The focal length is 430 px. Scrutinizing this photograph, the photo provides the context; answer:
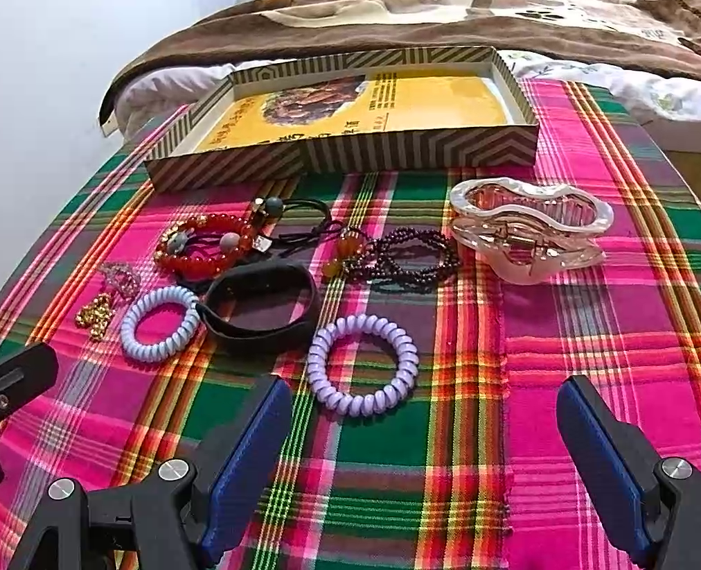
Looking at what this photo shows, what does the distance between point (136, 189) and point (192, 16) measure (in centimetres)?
192.3

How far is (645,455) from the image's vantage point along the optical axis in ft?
0.224

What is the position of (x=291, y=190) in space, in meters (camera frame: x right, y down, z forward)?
(-0.046, -0.071, 0.318)

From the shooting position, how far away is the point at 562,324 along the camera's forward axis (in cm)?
19.2

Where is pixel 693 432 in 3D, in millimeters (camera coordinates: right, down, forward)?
(147, 68, 134)

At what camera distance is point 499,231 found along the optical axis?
209 mm

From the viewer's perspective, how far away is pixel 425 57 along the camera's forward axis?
1.459 ft

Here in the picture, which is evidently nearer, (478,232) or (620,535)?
(620,535)

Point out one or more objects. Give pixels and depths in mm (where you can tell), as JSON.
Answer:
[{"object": "striped box tray", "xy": [348, 152], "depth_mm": 304}, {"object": "lilac coil hair tie", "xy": [362, 365]}]

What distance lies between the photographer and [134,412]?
19.6 centimetres

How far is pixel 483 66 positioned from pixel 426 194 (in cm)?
26.6

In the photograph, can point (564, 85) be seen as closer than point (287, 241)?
No

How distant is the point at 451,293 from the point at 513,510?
0.382ft

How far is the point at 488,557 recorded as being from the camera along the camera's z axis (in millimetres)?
125

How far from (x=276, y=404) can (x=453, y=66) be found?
465 mm

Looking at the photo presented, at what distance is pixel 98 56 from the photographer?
127.7cm

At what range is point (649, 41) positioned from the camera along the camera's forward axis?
74.3 centimetres
